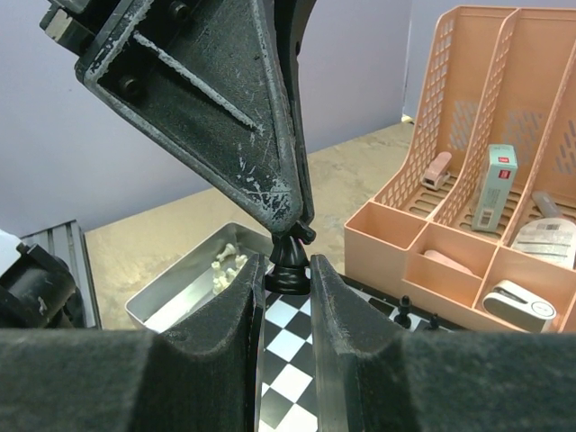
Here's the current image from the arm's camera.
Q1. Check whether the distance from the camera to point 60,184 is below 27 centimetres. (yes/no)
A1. No.

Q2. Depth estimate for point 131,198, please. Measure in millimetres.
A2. 703 millimetres.

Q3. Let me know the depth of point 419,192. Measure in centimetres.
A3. 64.9 centimetres.

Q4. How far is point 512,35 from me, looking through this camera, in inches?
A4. 20.5 inches.

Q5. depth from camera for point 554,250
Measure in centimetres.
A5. 48.2 centimetres.

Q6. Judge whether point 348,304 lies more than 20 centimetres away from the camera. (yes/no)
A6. No.

